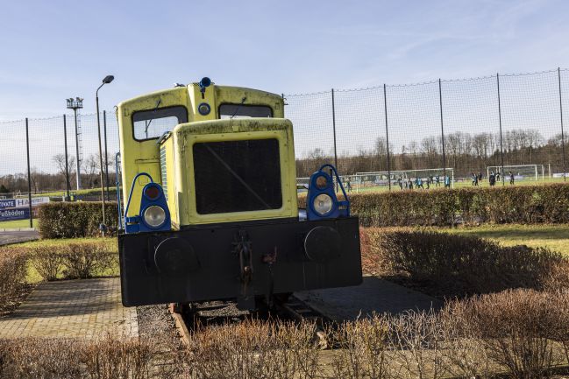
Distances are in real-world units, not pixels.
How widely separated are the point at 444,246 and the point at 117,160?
211 inches

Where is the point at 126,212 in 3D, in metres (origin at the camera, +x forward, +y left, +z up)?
(6.50, 1.76, -0.25)

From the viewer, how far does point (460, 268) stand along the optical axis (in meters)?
9.16

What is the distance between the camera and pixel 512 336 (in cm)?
464

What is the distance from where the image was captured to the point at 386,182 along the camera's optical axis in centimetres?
2903

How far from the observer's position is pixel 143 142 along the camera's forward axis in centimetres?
824

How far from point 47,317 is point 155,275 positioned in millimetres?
3794

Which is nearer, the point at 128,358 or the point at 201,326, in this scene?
the point at 128,358

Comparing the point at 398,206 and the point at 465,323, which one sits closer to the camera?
the point at 465,323

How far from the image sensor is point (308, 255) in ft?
20.3

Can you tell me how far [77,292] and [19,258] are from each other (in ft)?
4.36

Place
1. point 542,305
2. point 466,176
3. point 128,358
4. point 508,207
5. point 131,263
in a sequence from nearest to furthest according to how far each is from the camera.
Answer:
point 128,358 < point 542,305 < point 131,263 < point 508,207 < point 466,176

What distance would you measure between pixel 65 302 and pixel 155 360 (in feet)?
19.8

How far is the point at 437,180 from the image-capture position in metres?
37.3

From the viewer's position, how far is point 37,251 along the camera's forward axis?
41.0 feet

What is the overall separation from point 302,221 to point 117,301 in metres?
4.89

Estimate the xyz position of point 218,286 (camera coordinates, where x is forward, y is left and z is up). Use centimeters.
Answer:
(623, 70, -104)

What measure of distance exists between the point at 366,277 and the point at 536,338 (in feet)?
21.6

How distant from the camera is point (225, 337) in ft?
14.3

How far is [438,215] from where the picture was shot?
2008 cm

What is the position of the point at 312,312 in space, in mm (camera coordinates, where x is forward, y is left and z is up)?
(8039, -388, -1708)

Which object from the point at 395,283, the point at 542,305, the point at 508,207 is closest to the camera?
the point at 542,305

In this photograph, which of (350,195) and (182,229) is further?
(350,195)
